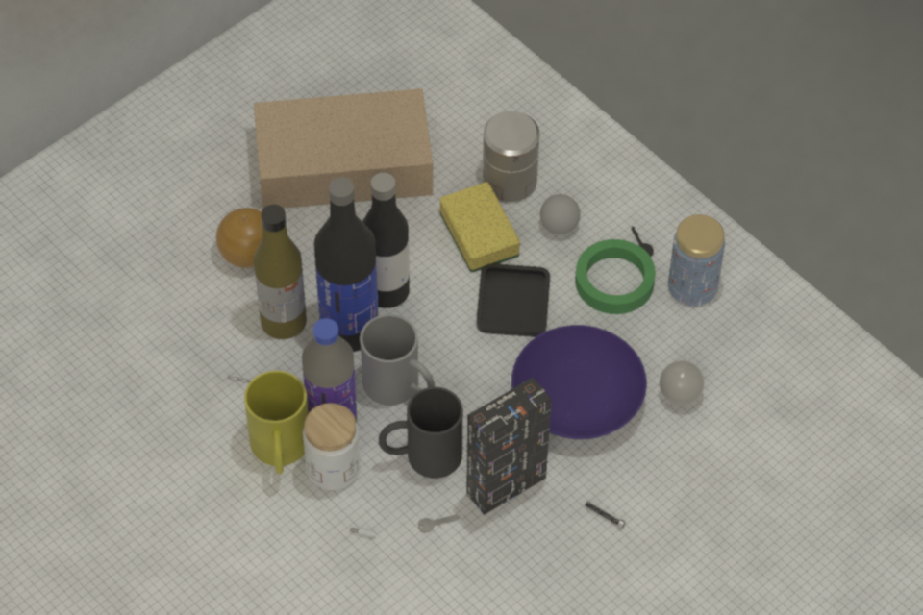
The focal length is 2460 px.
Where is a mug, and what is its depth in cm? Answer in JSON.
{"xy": [391, 360], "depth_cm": 302.8}
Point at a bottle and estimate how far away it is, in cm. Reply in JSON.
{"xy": [279, 278], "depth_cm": 305.1}
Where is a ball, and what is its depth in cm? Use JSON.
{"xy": [682, 382], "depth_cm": 306.9}
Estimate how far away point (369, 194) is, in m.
3.279
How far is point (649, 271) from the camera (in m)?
3.199
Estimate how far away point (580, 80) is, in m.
4.297
